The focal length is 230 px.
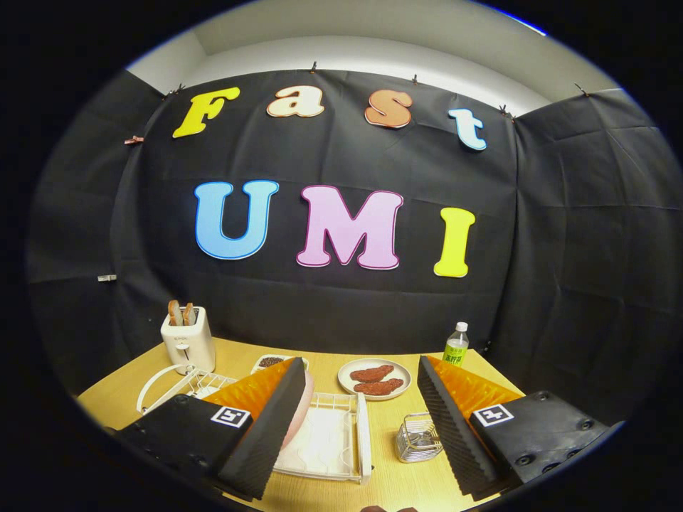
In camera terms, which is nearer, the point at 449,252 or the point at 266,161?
the point at 266,161

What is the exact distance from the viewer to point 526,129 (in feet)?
2.362

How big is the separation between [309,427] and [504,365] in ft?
3.103

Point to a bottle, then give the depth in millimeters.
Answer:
(455, 345), 506 millimeters

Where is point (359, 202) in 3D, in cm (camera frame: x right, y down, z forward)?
(5.9, -21.0, 77.3)

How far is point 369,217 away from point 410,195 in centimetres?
18.5

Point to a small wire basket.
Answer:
[418, 438]

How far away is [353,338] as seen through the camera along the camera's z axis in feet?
2.624

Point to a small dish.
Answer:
[270,362]

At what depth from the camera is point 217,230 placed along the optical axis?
73.7cm

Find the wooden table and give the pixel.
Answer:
[395,483]

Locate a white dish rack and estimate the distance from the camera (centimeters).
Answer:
[330, 435], 32.8 centimeters

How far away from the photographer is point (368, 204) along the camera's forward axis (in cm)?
77.5

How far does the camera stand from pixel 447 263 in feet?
2.680

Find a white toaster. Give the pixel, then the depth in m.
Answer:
(188, 341), 0.457 m

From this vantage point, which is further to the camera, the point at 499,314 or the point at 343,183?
the point at 499,314

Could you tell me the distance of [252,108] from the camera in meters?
0.714

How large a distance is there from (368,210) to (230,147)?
60.2 cm

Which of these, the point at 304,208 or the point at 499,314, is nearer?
the point at 304,208

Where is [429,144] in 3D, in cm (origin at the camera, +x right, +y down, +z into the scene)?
(33.5, -52.1, 78.3)

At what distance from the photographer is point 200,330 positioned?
19.54 inches

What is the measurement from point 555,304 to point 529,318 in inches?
5.73

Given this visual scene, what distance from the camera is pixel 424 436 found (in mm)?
293
